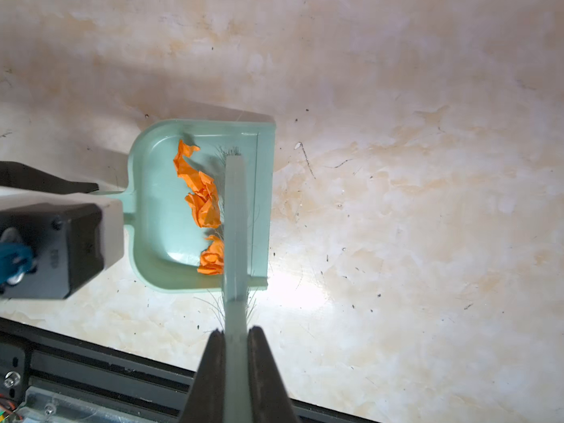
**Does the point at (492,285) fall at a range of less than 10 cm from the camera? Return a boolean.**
False

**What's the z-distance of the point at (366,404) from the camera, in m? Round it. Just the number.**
0.31

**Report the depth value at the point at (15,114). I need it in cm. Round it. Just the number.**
22

